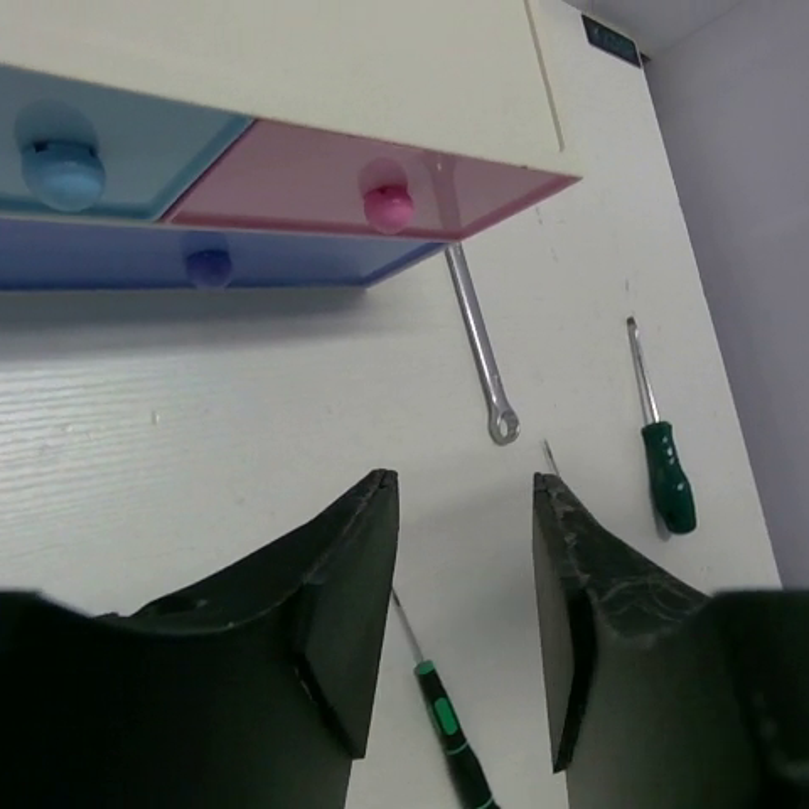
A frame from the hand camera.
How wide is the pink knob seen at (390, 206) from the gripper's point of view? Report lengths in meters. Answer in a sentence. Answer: The estimated width of the pink knob seen at (390, 206) is 0.019 m.
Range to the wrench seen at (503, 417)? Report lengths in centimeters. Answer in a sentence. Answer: From the lens, the wrench seen at (503, 417) is about 45.9 cm away.
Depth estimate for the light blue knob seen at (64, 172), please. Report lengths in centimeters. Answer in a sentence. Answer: The light blue knob seen at (64, 172) appears at a camera distance of 17.0 cm.
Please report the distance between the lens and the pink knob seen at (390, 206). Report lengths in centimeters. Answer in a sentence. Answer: The z-distance from the camera to the pink knob seen at (390, 206) is 25.0 cm.
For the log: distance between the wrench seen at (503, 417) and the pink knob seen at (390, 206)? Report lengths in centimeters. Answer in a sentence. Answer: The 3D distance between the wrench seen at (503, 417) and the pink knob seen at (390, 206) comes to 23.0 cm.
